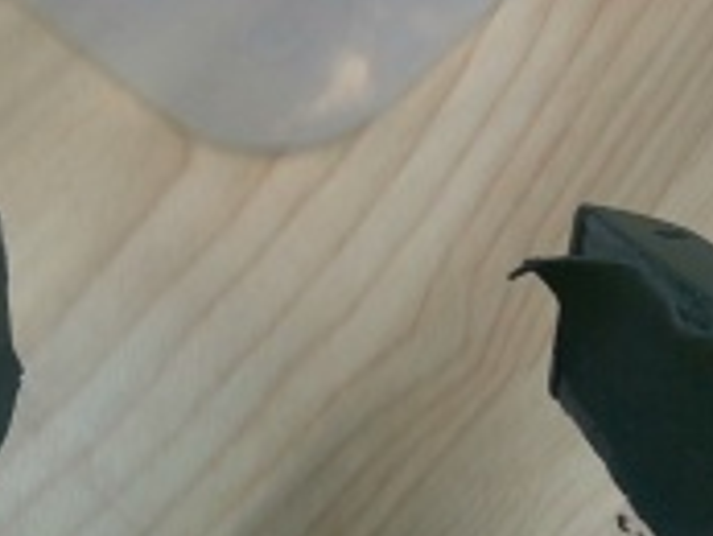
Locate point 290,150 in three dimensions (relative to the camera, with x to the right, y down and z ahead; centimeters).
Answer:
(-1.3, -2.3, 17.4)

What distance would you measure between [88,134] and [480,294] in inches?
3.27

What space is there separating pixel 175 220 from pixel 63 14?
0.06 metres

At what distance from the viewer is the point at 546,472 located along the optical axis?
14.8 centimetres

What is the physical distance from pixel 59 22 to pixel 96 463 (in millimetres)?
98

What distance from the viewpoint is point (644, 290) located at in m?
0.10

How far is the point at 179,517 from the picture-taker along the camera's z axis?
0.14 m

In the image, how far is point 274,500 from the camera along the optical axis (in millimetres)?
145

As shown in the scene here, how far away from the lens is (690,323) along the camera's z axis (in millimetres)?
89

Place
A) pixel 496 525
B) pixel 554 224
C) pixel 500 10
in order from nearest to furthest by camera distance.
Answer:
pixel 496 525, pixel 554 224, pixel 500 10

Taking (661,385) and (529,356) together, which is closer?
(661,385)

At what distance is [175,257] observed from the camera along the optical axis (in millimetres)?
164

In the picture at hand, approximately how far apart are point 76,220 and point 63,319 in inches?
0.82

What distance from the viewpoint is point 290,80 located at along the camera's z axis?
0.18 m

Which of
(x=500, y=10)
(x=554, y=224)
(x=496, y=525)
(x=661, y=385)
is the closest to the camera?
(x=661, y=385)

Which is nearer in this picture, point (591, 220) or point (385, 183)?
point (591, 220)

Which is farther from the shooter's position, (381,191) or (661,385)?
(381,191)

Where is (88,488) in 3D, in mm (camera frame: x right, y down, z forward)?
(-45, 37, 145)

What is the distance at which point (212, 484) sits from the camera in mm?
146

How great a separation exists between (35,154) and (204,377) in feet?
0.20

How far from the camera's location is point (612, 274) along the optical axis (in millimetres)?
102

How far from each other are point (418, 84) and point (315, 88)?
0.067 feet

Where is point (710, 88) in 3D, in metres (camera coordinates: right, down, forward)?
(0.066, -0.034, 0.181)
